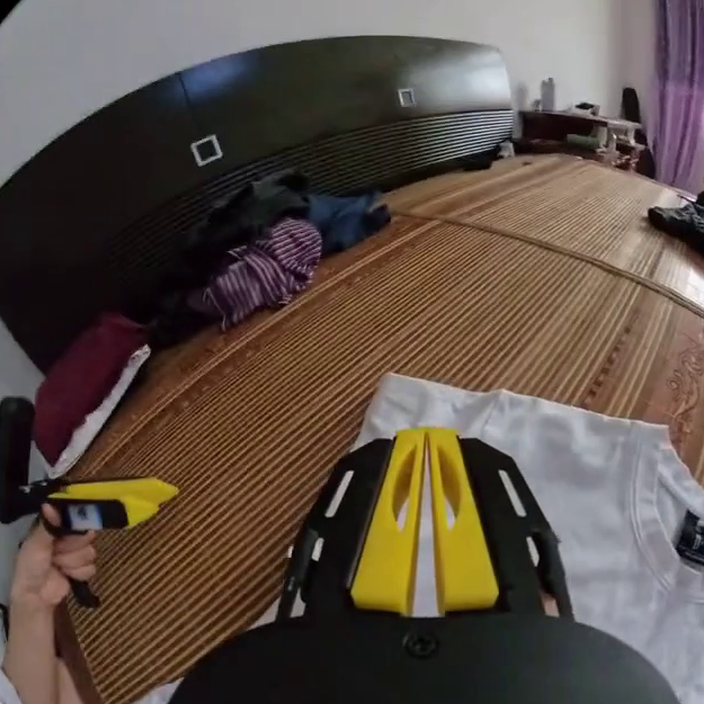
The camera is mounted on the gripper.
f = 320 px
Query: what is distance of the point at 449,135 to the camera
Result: Somewhere near 1.65 meters.
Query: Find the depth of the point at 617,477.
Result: Approximately 0.28 meters.
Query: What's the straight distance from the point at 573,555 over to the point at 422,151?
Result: I get 1.93 meters.
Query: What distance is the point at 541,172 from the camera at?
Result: The point at 541,172 sits about 1.30 meters away.
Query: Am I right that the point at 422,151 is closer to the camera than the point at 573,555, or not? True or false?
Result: false
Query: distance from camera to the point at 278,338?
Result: Approximately 0.72 meters.
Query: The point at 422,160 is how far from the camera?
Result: Approximately 1.61 meters.
